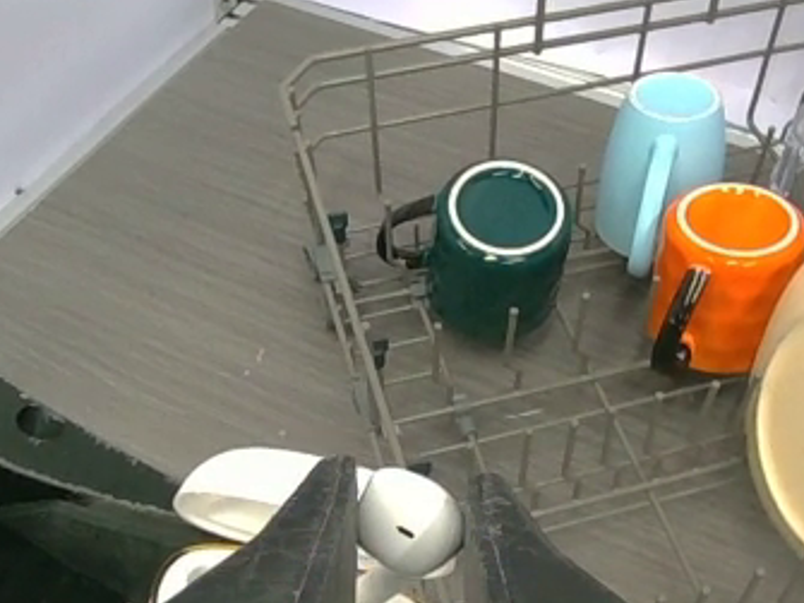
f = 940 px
the green mug width = 10.5 cm.
depth reading for the green mug = 53.9 cm.
